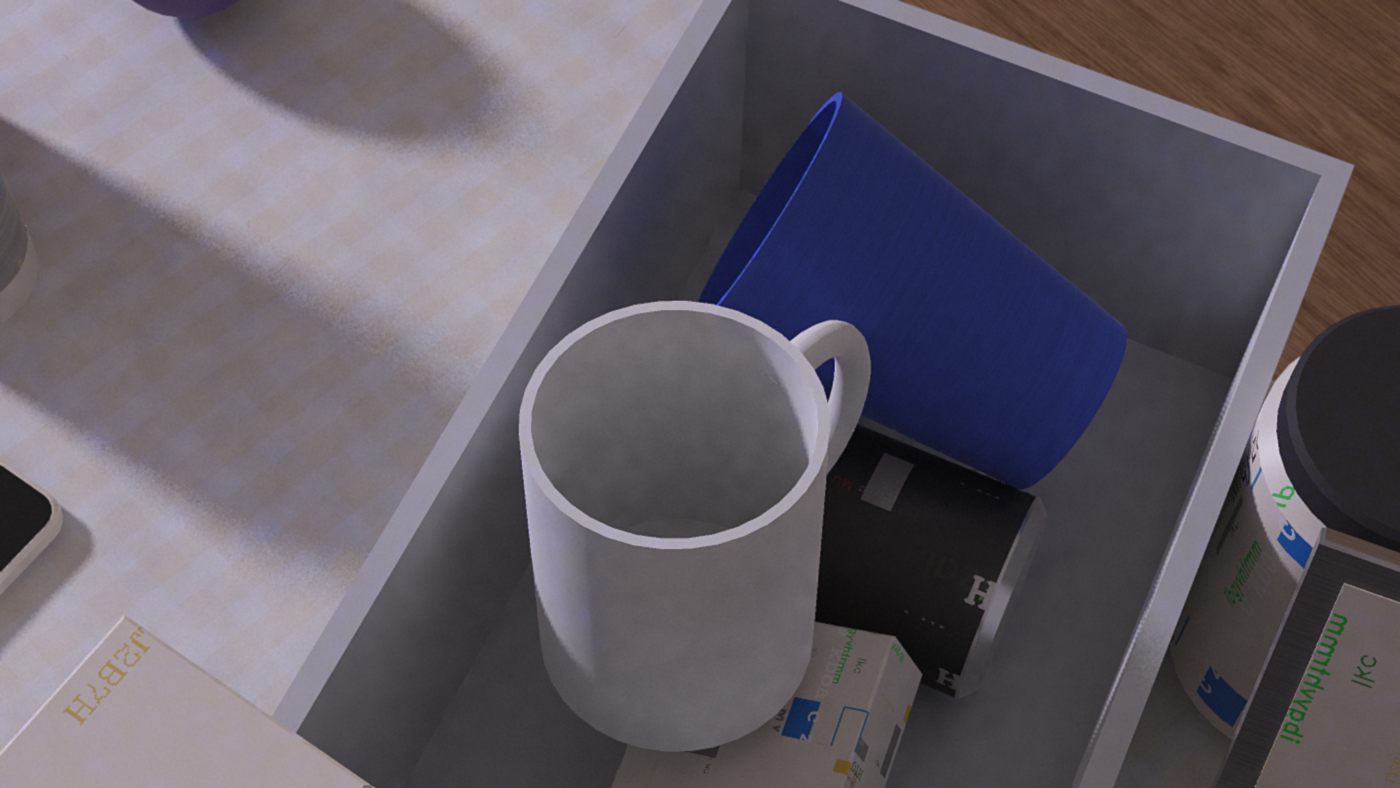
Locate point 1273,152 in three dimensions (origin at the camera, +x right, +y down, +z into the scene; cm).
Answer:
(17.0, -7.2, 65.9)

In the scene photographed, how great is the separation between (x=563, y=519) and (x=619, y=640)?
0.150 feet

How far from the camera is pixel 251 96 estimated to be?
32.08 inches

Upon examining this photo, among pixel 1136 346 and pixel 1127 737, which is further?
pixel 1136 346

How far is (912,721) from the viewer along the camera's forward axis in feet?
2.268

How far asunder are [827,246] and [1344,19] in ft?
5.153

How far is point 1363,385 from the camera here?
58.5 centimetres

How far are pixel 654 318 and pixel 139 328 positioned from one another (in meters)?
0.254

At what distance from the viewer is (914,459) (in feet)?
2.197

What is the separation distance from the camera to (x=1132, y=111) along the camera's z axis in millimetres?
669

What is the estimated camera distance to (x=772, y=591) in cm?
56.8

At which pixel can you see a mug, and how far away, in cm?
(675, 467), 63.7 cm

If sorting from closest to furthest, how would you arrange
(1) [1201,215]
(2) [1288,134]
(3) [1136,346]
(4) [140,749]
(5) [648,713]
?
(4) [140,749]
(5) [648,713]
(1) [1201,215]
(3) [1136,346]
(2) [1288,134]

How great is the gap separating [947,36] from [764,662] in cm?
20.9

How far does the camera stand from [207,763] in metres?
0.382

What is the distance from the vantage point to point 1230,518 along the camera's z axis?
2.058 ft

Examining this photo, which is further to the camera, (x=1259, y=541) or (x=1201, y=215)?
(x=1201, y=215)

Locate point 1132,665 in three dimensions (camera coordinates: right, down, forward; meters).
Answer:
(0.112, 0.070, 0.575)
